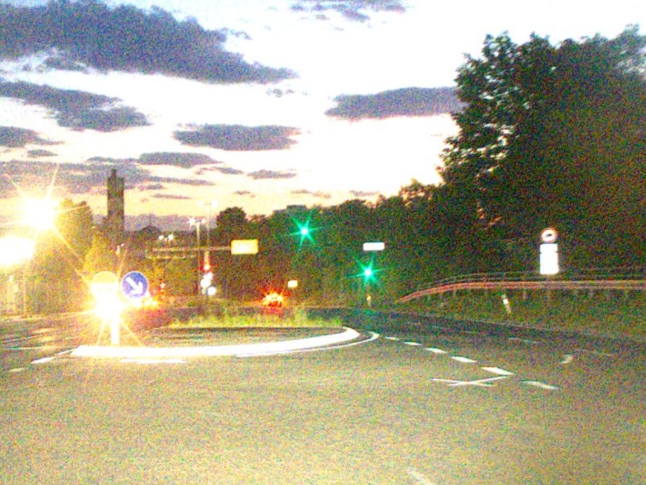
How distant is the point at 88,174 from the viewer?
2825cm

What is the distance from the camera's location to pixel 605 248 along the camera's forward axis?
198 feet

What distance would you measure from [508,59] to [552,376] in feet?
185

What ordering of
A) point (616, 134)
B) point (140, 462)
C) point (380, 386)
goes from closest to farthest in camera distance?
point (140, 462), point (380, 386), point (616, 134)

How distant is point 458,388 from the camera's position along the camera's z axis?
64.2 feet

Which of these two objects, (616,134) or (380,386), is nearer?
(380,386)

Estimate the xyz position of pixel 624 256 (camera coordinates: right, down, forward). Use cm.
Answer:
(1260, 58, 5703)

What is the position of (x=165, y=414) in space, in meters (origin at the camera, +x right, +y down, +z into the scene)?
(-1.87, 1.95, 15.68)

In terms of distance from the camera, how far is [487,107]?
2849 inches

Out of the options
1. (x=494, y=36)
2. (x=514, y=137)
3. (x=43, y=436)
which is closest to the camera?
(x=43, y=436)

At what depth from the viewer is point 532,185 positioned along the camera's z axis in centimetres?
6497

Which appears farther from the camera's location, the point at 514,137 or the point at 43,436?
the point at 514,137

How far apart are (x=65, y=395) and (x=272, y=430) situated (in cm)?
501

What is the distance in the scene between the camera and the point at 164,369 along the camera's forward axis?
75.4ft

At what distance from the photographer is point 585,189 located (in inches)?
2489

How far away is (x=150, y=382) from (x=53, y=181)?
8.78 metres

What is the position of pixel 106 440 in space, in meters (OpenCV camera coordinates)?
(-2.13, 1.86, 12.93)

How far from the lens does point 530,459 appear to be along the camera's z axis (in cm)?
1202

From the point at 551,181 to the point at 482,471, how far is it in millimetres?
55638

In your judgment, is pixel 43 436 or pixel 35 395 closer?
pixel 43 436

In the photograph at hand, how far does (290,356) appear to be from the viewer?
26012mm

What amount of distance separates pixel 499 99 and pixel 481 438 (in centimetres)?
5855

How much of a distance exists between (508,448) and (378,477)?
2316 millimetres
